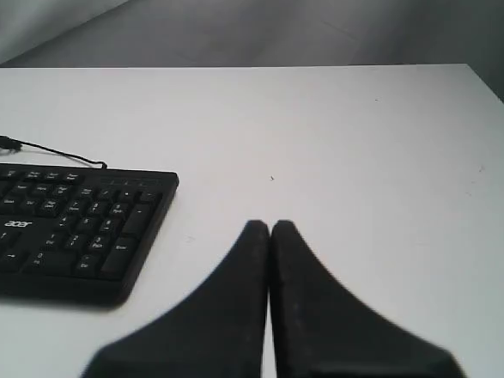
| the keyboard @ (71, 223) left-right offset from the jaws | left: 154 mm |
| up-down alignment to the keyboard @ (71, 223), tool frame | down: 97 mm |
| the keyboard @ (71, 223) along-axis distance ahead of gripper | 202 mm |
